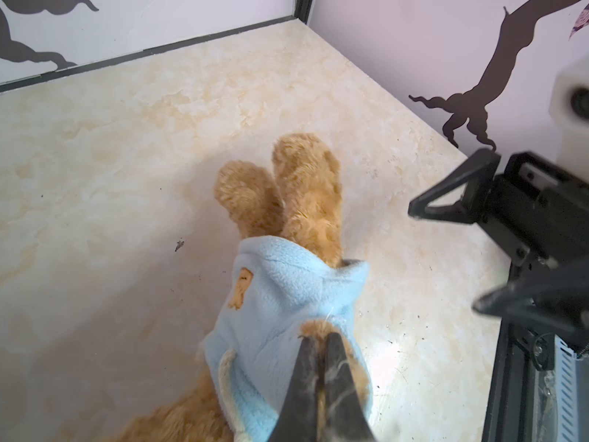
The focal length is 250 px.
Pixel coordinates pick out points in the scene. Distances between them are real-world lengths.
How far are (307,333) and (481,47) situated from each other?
2.198 feet

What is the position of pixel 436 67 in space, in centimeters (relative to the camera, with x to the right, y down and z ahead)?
(34.4, -34.8, 55.1)

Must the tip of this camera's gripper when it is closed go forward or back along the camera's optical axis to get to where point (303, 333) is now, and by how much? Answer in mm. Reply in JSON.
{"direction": "forward", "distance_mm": 18}

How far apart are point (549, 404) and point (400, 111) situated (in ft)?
1.802

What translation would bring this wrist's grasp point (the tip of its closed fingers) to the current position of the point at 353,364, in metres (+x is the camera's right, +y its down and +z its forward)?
(0.015, 0.006, 0.002)

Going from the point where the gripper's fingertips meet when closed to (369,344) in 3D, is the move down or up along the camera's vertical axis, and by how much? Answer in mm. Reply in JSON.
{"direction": "down", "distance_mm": 94}

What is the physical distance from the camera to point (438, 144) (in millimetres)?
541

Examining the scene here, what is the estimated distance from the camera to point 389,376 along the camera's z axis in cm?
29.1

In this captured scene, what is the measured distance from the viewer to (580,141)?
0.454 ft

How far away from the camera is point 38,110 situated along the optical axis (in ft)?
1.120

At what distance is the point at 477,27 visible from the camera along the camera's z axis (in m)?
0.465

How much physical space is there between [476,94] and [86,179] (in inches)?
29.20

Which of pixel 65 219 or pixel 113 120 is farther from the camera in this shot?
pixel 113 120

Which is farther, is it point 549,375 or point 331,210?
point 549,375

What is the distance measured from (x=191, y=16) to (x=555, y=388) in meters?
0.840

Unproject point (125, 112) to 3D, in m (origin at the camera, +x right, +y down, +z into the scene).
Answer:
(-0.238, -0.145, 0.371)

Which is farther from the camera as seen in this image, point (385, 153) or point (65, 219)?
point (385, 153)

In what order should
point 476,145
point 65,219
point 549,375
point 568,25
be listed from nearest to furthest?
point 65,219 → point 549,375 → point 568,25 → point 476,145

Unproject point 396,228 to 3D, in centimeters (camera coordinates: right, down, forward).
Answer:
(17.1, 1.1, 39.5)

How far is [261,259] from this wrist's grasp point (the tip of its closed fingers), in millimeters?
79

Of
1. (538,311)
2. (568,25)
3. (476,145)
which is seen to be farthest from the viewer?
(476,145)

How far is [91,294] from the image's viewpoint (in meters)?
0.265

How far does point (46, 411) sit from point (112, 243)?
136 mm

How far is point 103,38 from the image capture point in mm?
413

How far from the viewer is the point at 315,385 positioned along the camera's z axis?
7.1 cm

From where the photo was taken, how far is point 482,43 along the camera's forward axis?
1.549ft

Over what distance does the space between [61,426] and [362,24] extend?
0.818 metres
